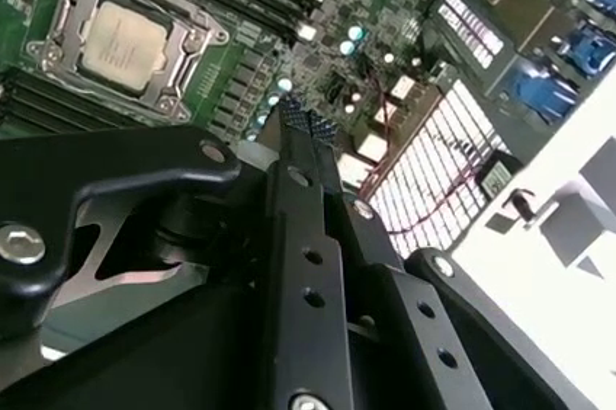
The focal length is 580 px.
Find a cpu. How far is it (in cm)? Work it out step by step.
Position in the image: (124, 47)
Opposite edges: (89, 30), (161, 66)
Span in pixels = √((161 - 89)² + (66 - 30)²) = 80 px
Actual span ≈ 4.4 cm
Distance from the camera = focal length · actual span / span in pixels = 580 · 4.4 / 80 = 31.9 cm
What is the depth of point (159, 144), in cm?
10.7
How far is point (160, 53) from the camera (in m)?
0.326
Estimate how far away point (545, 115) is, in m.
0.214
